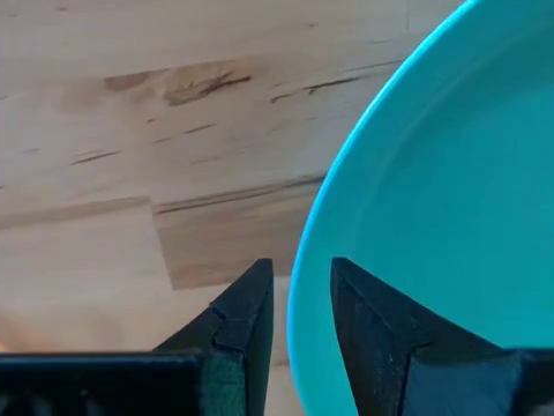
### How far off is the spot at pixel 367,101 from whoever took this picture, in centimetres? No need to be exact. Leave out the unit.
14

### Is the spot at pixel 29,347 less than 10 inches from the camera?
Yes.

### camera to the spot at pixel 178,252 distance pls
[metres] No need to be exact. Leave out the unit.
0.16

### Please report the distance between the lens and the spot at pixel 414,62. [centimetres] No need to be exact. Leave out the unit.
11

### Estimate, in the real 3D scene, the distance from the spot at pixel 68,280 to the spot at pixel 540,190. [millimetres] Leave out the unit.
196

